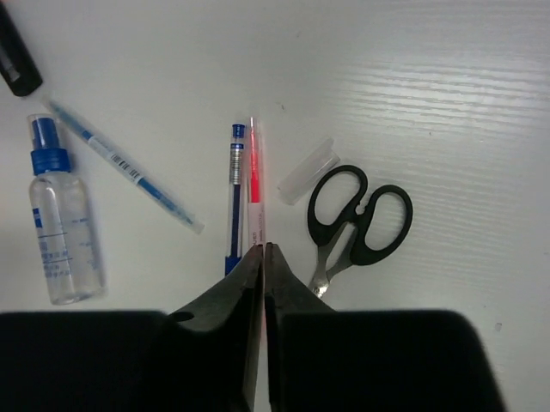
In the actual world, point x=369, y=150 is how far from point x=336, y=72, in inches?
Around 2.0 in
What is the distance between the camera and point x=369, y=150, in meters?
Around 0.198 m
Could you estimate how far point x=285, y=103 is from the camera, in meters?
Around 0.207 m
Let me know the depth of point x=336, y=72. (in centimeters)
Around 19.8 cm
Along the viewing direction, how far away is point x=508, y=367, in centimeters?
Around 3.0 cm
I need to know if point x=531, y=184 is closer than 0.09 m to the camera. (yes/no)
No
